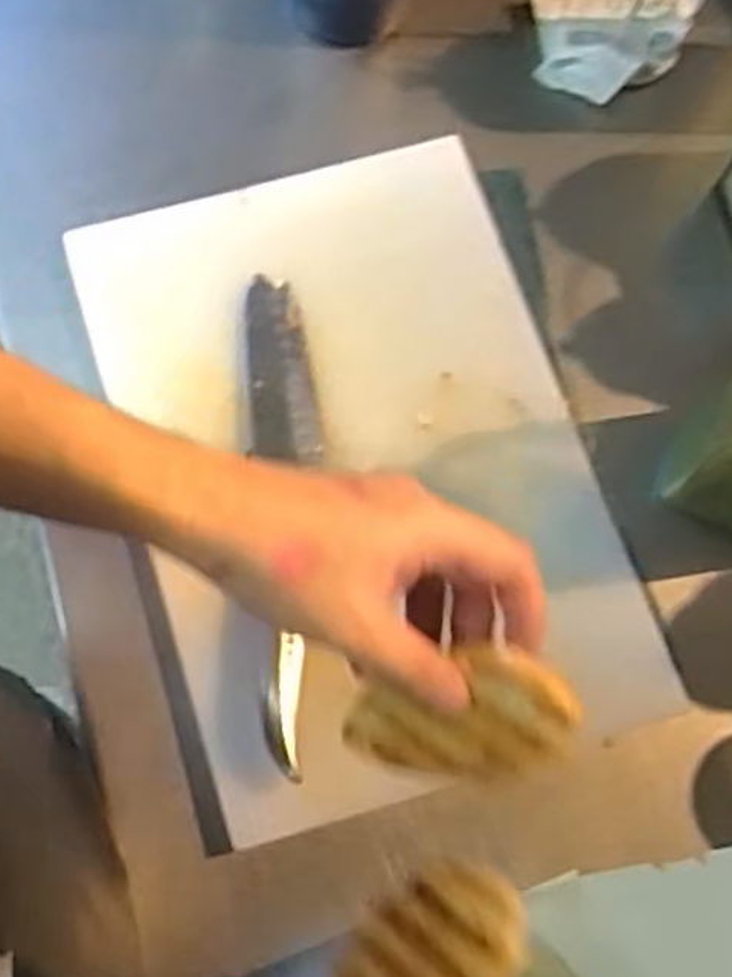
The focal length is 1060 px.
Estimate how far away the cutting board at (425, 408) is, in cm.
61.8
